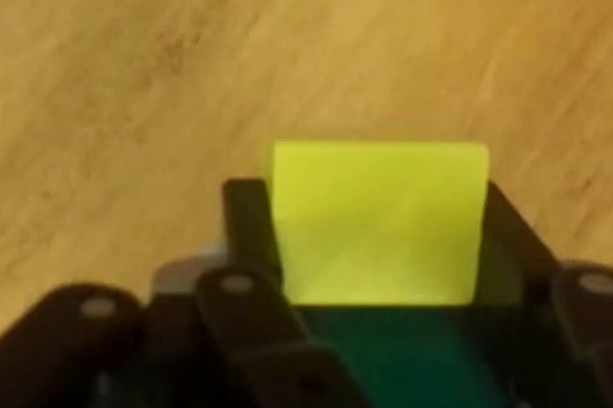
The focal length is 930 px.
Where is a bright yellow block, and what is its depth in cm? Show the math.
Location: (375, 202)
Endpoints: (274, 222), (480, 224)
Span in the image = sqrt((480 - 274)^2 + (224 - 222)^2) = 206 px
Real span: about 3.4 cm
Depth = focal length * real span / span in the image = 930 * 3.4 / 206 = 15.3 cm
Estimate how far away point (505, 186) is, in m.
0.23
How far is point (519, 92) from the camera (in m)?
0.23
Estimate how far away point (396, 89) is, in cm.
22.9
